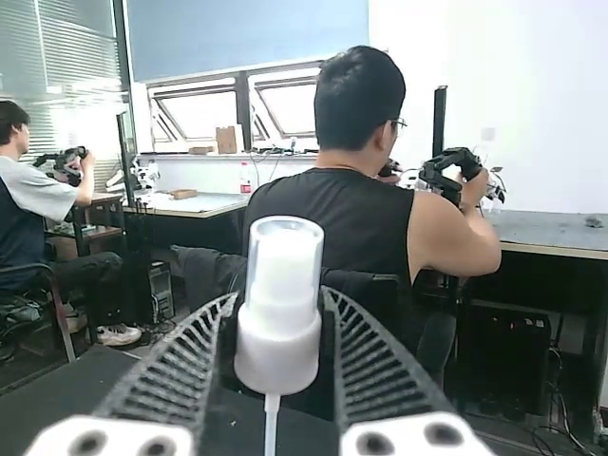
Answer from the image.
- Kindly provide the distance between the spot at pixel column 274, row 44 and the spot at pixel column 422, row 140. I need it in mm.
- 1010 millimetres
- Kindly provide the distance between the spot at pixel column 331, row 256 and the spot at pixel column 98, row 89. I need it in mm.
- 2901 millimetres
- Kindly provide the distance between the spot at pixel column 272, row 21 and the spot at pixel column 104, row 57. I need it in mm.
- 1363 millimetres
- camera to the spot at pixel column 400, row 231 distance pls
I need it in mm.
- 721 millimetres
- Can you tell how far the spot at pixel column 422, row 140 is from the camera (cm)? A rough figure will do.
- 207 centimetres
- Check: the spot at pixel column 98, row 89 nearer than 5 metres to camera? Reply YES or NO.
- YES
